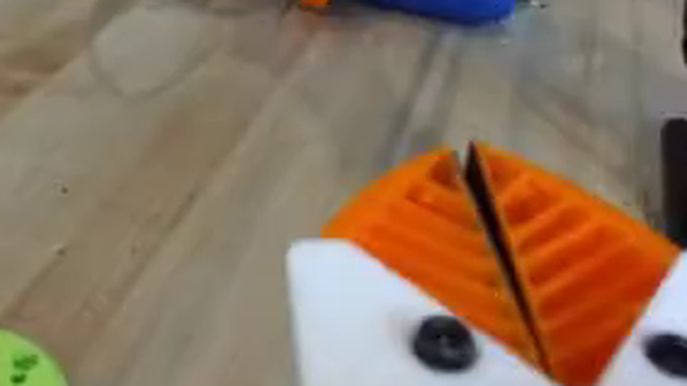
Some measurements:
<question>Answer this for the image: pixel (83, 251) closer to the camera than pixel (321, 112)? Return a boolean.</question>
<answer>true</answer>
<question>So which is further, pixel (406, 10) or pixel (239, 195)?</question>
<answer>pixel (406, 10)</answer>
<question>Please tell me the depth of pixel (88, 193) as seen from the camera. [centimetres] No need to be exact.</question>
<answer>approx. 47 cm</answer>
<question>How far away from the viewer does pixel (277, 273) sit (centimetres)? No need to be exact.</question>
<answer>approx. 44 cm</answer>
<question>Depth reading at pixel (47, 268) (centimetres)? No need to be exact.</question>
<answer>approx. 42 cm</answer>
